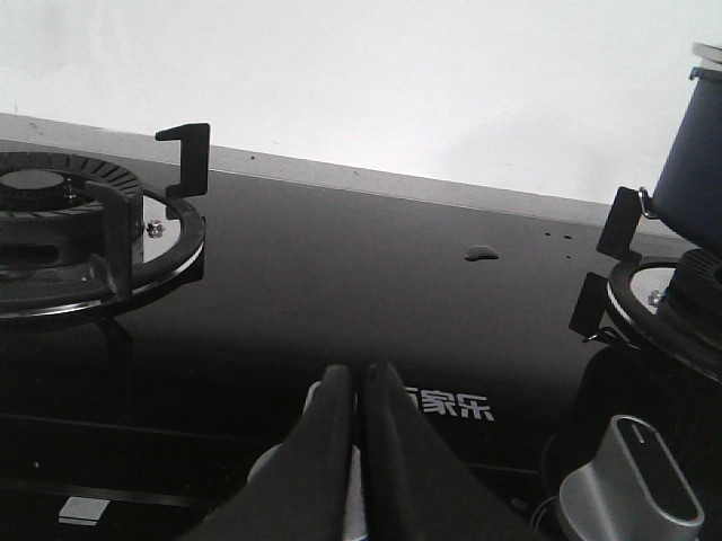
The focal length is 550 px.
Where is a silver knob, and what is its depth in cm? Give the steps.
Position in the image: (626, 485)
Endpoints: (564, 477), (686, 477)
Apparent span = 686 - 564 = 122 px
Actual span ≈ 3.8 cm
Depth = focal length * actual span / apparent span = 550 * 3.8 / 122 = 17.1 cm
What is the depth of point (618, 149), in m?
0.564
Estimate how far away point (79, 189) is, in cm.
32.4
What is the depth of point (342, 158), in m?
0.560
